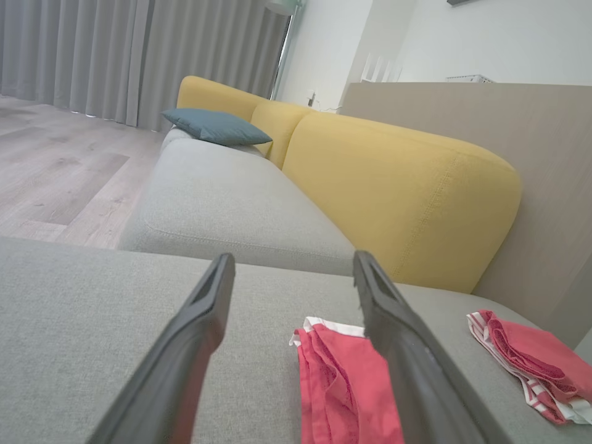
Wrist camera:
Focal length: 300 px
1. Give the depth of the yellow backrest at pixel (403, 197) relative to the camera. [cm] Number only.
75.2
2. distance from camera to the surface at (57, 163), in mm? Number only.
1638
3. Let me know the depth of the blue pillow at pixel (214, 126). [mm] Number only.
1642
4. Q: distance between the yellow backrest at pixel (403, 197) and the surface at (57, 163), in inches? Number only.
72.5
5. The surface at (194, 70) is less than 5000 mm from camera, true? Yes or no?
Yes
